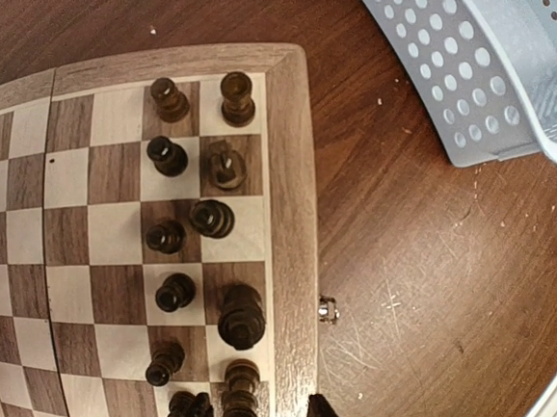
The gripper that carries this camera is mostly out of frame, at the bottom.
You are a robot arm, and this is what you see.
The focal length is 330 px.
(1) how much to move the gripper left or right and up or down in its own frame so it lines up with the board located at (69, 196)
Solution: 0.100 m left, 0.046 m up.
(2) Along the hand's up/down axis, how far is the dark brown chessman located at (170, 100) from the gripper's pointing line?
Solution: 0.089 m up.
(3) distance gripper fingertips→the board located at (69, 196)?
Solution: Around 0.137 m.
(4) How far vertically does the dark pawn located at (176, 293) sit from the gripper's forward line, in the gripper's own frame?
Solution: 0.015 m up.
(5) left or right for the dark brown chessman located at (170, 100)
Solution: Left.
